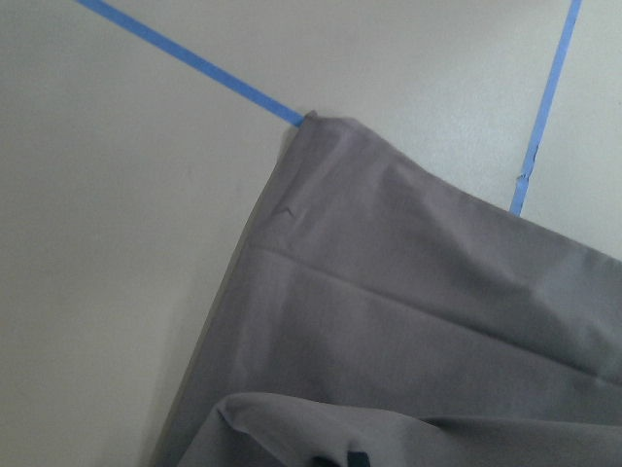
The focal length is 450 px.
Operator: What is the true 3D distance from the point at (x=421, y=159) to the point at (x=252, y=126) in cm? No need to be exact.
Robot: 13 cm.
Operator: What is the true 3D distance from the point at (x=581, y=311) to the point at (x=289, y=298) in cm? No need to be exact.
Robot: 24 cm.
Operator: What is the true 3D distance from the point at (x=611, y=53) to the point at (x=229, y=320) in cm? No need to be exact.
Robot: 44 cm.
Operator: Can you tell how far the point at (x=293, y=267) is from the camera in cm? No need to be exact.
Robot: 30 cm.
